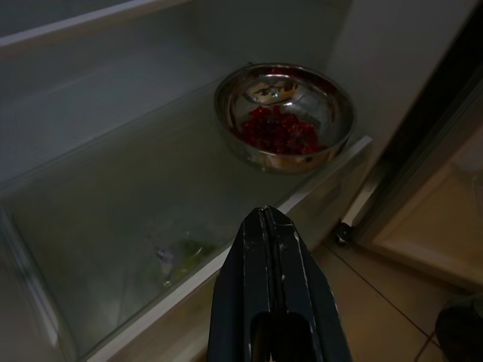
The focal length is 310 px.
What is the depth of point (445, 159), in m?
0.412
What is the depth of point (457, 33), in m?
0.329
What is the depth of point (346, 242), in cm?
71.0
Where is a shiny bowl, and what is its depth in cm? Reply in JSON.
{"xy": [296, 88], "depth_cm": 42.5}
